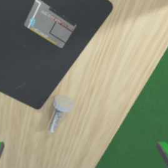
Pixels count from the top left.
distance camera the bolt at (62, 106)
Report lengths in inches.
14.9 in
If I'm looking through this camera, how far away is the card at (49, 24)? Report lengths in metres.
0.332 m
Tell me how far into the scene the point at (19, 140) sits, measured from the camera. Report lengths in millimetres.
481 mm
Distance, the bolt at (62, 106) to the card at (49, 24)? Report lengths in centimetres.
17.0 cm
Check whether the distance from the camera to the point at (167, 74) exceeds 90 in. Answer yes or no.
No
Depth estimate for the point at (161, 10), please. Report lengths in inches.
13.8 in
